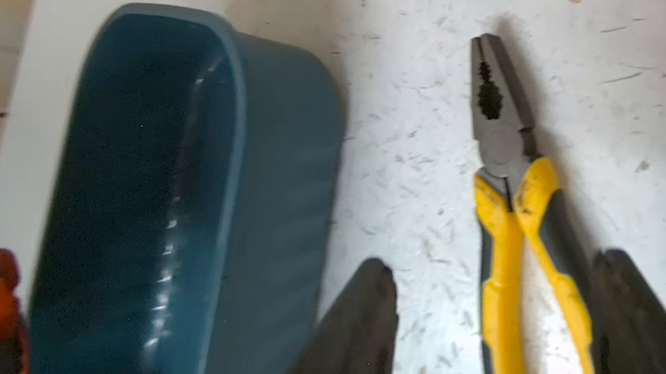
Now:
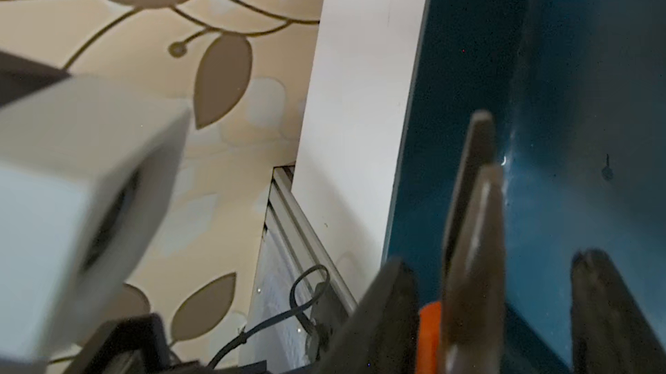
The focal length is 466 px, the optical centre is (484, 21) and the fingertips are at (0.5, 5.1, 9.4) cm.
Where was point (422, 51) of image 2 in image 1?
[65, 152]
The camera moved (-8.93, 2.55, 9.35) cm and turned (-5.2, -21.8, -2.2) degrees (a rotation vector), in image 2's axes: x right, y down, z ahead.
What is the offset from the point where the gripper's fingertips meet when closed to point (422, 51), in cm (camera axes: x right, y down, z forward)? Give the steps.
Same point in image 1: (65, 152)
Lens distortion: small
Without the rotation = (65, 152) rotated by (5.2, 21.8, 2.2) degrees = (314, 75)
Shift in x = 314 - 422 = -108 px
Pixels from centre = 314 - 484 = -170 px
Depth = (focal length · move right - pixels from centre · move ahead) / shift = (466 · (-8.93) - (-170) · 9.35) / (-108) = (-4161.38 - (-1589.5)) / (-108) = -2571.88 / (-108) = 23.8 cm
Right of the camera = (x - centre x) · depth / focal length = (422 - 484) · 23.8 / 466 = -3.2 cm
Down from the camera = (y - centre y) · depth / focal length = (51 - 21) · 23.8 / 466 = 1.5 cm
Offset = (right, down, depth) - fingertips = (-3.2, 1.5, 23.8) - (0.5, 5.1, 9.4) = (-3.7, -3.6, 14.4) cm
Between the fingers? no
